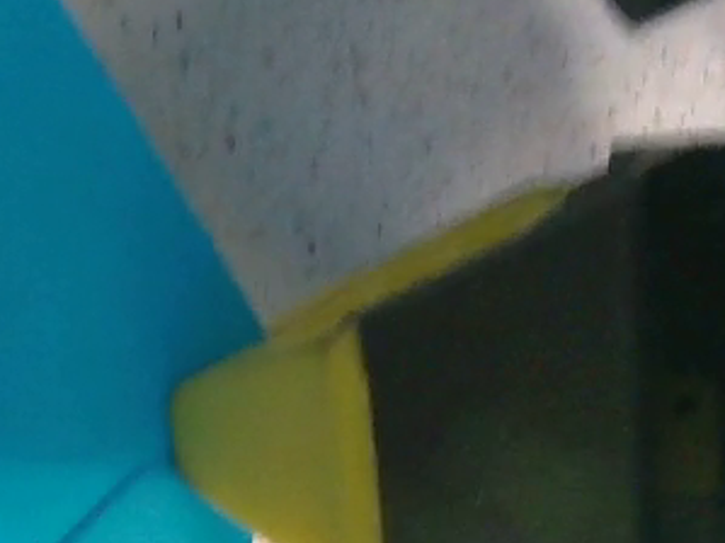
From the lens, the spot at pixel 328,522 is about 114mm away.
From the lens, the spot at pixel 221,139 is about 172mm away.
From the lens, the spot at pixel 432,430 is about 111mm away.
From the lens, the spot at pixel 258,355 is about 123mm away.
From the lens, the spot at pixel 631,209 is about 108mm away.
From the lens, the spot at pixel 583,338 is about 109mm away.
